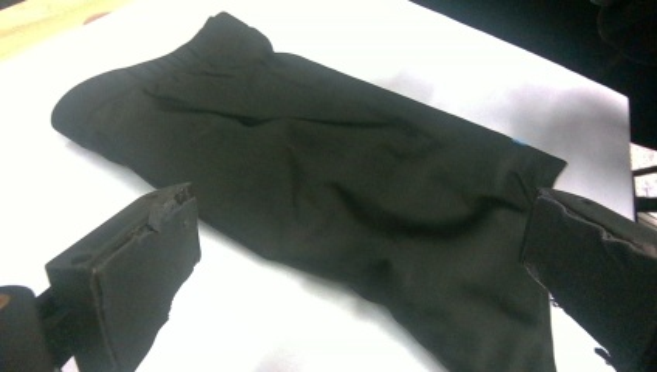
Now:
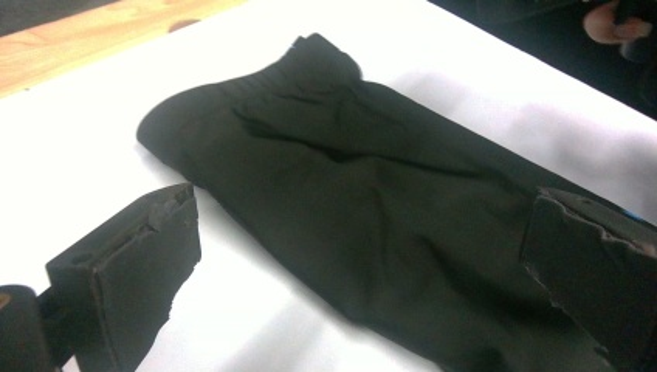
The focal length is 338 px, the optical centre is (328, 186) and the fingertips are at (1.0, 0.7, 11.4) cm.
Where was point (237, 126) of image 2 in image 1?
[149, 104]
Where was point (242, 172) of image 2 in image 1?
[157, 145]
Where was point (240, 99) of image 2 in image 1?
[151, 80]
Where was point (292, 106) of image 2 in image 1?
[203, 81]
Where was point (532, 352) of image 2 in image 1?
[419, 260]
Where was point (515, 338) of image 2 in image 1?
[403, 250]
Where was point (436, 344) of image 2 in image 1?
[335, 264]
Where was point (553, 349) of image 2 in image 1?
[441, 256]
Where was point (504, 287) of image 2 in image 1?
[405, 215]
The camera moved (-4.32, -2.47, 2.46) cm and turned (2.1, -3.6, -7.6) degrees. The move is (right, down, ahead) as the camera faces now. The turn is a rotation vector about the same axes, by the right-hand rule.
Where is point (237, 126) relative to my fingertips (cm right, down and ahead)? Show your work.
In image 1: (149, 104)
Lens distortion: small
Corrected for the turn = (149, 104) rotated by (-2.1, 3.6, 7.6) degrees = (188, 99)
Disparity in x = 188 - 237 = -49 px
Pixels from centre = 188 - 328 = -140 px
Depth = (focal length * move right - pixels from centre * move ahead) / disparity = (338 * (-4.32) - (-140) * 2.46) / (-49) = (-1460.16 - (-344.4)) / (-49) = -1115.76 / (-49) = 22.8 cm
Right of the camera = (x - centre x) * depth / focal length = (237 - 328) * 22.8 / 338 = -6.1 cm
Down from the camera = (y - centre y) * depth / focal length = (126 - 186) * 22.8 / 338 = -4.0 cm
From the fingertips = (right, down, depth) - fingertips = (-6.1, -4.0, 22.8) - (1.0, 0.7, 11.4) = (-7.1, -4.7, 11.4) cm
Is that point where the fingertips would close? no
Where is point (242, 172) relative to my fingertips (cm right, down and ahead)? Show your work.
In image 1: (157, 145)
Lens distortion: small
Corrected for the turn = (157, 145) rotated by (-2.1, 3.6, 7.6) degrees = (189, 138)
Disparity in x = 189 - 242 = -53 px
Pixels from centre = 189 - 328 = -139 px
Depth = (focal length * move right - pixels from centre * move ahead) / disparity = (338 * (-4.32) - (-139) * 2.46) / (-53) = (-1460.16 - (-341.94)) / (-53) = -1118.22 / (-53) = 21.1 cm
Right of the camera = (x - centre x) * depth / focal length = (242 - 328) * 21.1 / 338 = -5.4 cm
Down from the camera = (y - centre y) * depth / focal length = (172 - 186) * 21.1 / 338 = -0.9 cm
From the fingertips = (right, down, depth) - fingertips = (-5.4, -0.9, 21.1) - (1.0, 0.7, 11.4) = (-6.4, -1.6, 9.7) cm
Is that point where the fingertips would close? no
